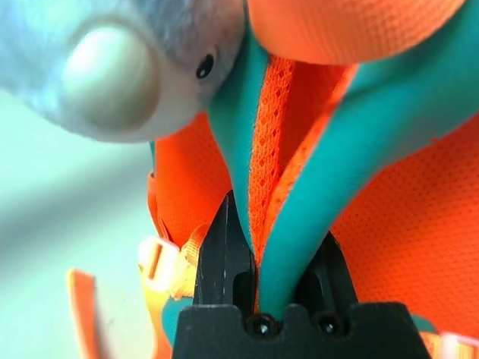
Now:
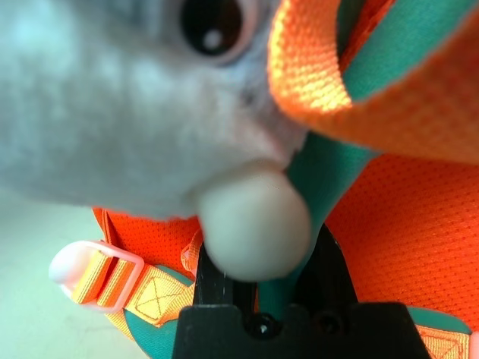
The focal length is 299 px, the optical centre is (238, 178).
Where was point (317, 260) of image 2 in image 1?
on the gripper
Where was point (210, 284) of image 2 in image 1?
on the gripper
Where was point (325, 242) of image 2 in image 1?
on the gripper
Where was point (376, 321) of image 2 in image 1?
on the gripper
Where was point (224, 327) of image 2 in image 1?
on the gripper
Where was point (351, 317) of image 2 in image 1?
on the gripper
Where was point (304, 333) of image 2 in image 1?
on the gripper
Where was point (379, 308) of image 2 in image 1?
on the gripper
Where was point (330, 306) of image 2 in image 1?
on the gripper
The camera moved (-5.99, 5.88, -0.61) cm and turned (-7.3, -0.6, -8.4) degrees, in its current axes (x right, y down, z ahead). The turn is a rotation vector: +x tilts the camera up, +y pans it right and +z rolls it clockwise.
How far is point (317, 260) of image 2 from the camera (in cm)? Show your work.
Same point in image 1: it moves with the camera, so can't triangulate
Estimated depth ≈ 8.2 cm
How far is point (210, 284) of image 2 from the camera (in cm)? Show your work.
Same point in image 1: it moves with the camera, so can't triangulate
Estimated depth ≈ 7.7 cm
